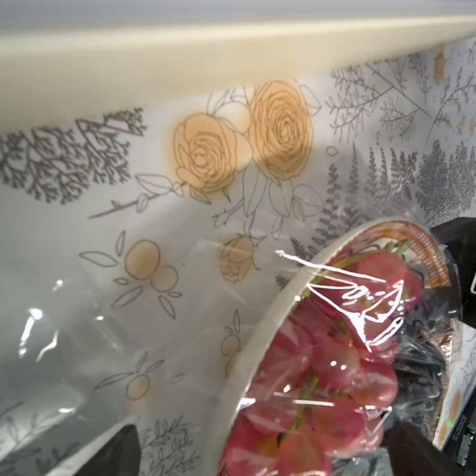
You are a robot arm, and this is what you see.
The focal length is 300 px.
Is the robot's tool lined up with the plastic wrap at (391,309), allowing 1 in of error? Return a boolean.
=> False
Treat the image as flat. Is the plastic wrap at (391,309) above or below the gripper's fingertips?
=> Above
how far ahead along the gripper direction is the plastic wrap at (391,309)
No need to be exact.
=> 4 cm
